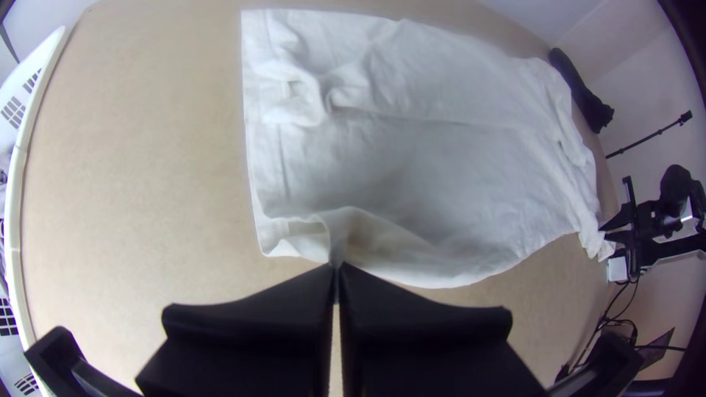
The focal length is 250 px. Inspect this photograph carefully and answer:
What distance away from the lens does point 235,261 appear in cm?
14.7

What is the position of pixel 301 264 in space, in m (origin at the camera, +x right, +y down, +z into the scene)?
(-0.021, 0.038, 0.157)

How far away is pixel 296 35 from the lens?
0.201 m

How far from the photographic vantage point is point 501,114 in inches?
9.89

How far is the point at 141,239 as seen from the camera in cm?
13.3

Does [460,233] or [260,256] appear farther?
[460,233]

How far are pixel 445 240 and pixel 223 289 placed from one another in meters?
0.164

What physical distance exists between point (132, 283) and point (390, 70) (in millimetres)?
275

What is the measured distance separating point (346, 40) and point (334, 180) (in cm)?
14.8

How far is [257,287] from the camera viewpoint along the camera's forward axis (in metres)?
0.147

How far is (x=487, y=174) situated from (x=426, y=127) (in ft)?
0.264

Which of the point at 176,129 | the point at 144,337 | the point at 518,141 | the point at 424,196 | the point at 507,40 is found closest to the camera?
the point at 144,337

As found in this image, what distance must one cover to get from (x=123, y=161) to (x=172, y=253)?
3.27 inches

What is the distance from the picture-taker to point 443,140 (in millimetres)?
210

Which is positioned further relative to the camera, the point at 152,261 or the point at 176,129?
the point at 176,129

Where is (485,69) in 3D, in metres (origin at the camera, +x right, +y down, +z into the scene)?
(0.210, -0.187, 0.271)

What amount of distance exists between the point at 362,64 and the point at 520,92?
27.7 cm

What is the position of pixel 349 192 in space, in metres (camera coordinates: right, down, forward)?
(0.010, -0.007, 0.175)

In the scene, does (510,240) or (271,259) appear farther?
(510,240)

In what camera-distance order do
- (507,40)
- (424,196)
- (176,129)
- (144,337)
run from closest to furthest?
(144,337), (176,129), (424,196), (507,40)

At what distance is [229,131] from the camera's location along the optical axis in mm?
165

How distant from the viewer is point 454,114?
0.733 ft

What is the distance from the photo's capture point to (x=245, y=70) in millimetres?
180
